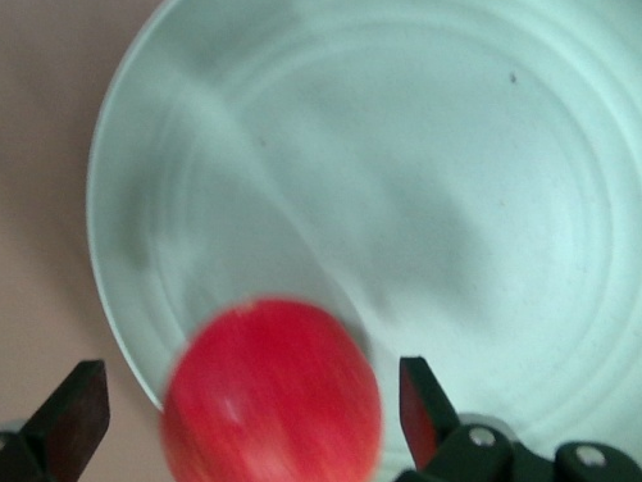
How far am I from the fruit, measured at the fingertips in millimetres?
31
